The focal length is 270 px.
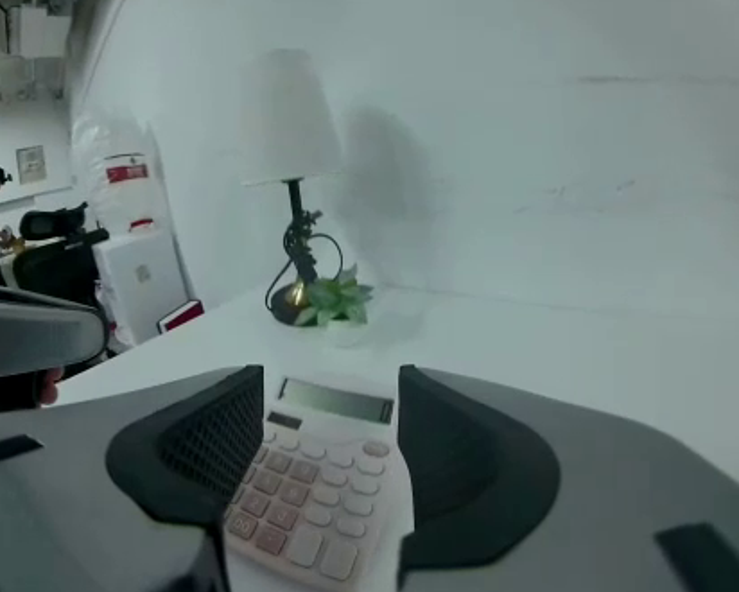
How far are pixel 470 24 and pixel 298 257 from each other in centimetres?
41.2

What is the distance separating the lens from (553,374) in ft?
0.882

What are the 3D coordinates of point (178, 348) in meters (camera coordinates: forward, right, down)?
(0.344, -0.272, 0.089)

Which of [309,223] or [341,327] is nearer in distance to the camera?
[341,327]

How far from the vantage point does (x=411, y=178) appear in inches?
15.34

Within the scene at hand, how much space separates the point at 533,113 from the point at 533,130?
0.021 metres

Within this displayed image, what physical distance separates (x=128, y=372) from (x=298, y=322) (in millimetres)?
251

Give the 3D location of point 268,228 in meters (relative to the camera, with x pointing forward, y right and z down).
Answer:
(0.604, -0.243, -0.156)

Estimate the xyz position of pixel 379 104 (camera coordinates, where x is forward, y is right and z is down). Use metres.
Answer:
(0.355, 0.022, -0.296)

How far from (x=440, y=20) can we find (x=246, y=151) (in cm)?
33.5

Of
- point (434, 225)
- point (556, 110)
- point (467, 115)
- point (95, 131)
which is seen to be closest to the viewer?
point (556, 110)

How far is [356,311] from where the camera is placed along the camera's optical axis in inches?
12.07

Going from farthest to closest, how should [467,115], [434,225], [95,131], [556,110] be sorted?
1. [95,131]
2. [434,225]
3. [467,115]
4. [556,110]

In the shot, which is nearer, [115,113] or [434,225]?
[434,225]

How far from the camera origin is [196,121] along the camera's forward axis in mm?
588

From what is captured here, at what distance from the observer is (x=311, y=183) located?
19.00 inches

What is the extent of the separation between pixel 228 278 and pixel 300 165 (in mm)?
639

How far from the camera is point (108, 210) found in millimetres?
723

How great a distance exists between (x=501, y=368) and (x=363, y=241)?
1.003 feet

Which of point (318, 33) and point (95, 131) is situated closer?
point (318, 33)

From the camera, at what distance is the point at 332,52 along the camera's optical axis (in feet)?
1.120

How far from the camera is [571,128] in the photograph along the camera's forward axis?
25.6 centimetres

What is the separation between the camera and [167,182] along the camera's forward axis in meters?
0.808
